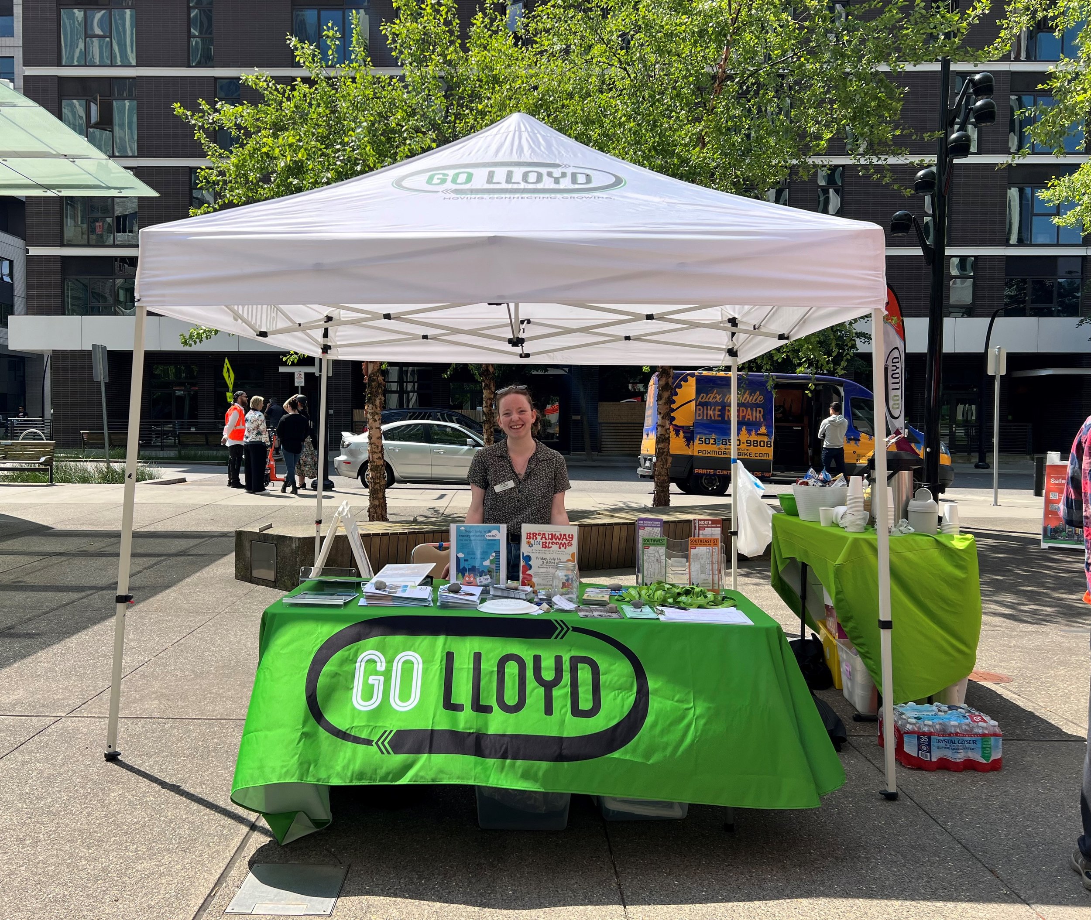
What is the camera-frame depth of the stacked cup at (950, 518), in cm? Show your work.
Edges: (952, 502), (949, 534)
Actual size parallel to the image plane ~ 18.8 cm
Apparent size = sqrt((952 - 949)**2 + (534 - 502)**2) = 32 px
Focal length ~ 860 px
Depth = focal length * actual size / apparent size = 860 * 18.8 / 32 = 505.2 cm
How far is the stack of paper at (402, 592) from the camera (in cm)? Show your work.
Edges: (363, 592), (433, 594)
Actual size parallel to the image plane ~ 32.9 cm
Apparent size = sqrt((433 - 363)**2 + (594 - 592)**2) = 70 px
Depth = focal length * actual size / apparent size = 860 * 32.9 / 70 = 404.2 cm
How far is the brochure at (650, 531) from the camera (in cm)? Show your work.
Edges: (641, 517), (641, 584)
Actual size parallel to the image plane ~ 33.6 cm
Apparent size = 584 - 517 = 67 px
Depth = focal length * actual size / apparent size = 860 * 33.6 / 67 = 431.3 cm
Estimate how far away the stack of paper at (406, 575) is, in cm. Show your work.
Edges: (371, 580), (434, 565)
Actual size parallel to the image plane ~ 33.3 cm
Apparent size = sqrt((434 - 371)**2 + (580 - 565)**2) = 65 px
Depth = focal length * actual size / apparent size = 860 * 33.3 / 65 = 440.6 cm
